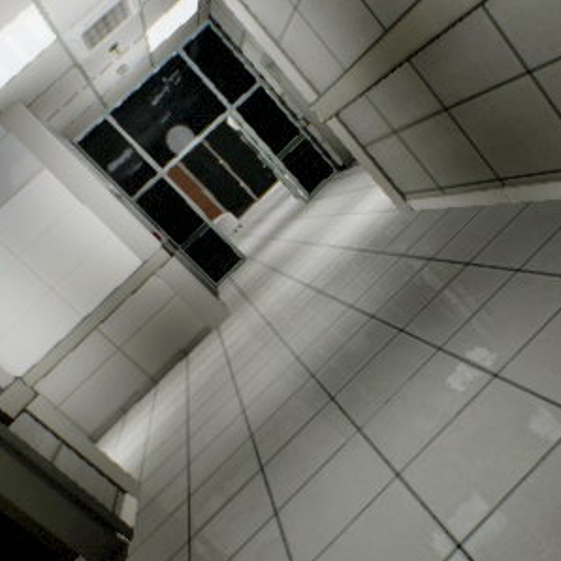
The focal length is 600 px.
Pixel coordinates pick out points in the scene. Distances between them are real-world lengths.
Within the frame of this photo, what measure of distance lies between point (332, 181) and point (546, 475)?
30.8 ft

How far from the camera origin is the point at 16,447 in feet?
11.5

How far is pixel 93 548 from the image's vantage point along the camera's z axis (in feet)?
11.7

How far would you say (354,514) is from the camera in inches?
81.6

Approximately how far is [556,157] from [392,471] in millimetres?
1622

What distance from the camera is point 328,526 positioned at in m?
2.14

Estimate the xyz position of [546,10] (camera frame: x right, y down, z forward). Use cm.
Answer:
(94, -94, 209)

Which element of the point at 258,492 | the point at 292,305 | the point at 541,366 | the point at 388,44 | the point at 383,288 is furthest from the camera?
the point at 292,305

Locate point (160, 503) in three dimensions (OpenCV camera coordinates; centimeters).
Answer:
(-73, 141, 379)

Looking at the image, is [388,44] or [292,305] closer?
[388,44]

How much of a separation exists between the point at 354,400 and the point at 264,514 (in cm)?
66

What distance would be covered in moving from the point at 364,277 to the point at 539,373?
250 cm

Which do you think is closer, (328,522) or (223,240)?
(328,522)

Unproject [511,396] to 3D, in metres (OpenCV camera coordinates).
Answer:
(0.78, 0.39, 1.92)

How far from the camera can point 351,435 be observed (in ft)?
8.43

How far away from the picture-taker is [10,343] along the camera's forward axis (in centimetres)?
725

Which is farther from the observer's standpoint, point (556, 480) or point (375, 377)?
point (375, 377)

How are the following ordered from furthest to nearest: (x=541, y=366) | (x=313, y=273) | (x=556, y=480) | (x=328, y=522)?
(x=313, y=273), (x=328, y=522), (x=541, y=366), (x=556, y=480)

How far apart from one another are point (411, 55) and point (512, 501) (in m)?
2.23

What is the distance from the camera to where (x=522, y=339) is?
7.02ft

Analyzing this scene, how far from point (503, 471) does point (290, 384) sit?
6.97 feet

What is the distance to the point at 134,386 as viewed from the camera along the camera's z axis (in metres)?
7.48

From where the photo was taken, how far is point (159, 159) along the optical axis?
34.6 feet
